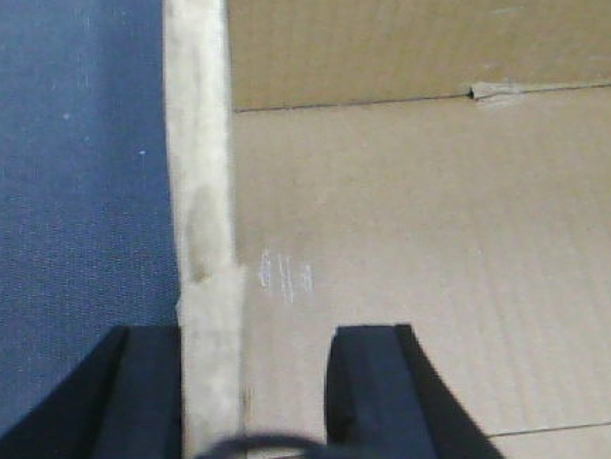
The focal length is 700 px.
farther from viewpoint pixel (x=144, y=3) vs pixel (x=205, y=381) = Pixel (x=144, y=3)
straight-line distance pixel (x=283, y=24) to pixel (x=326, y=177) = 7 centimeters
range to pixel (x=163, y=309) = 39 centimeters
depth to pixel (x=593, y=6) = 29 centimeters
pixel (x=471, y=335) depth from viewpoint = 31 centimeters
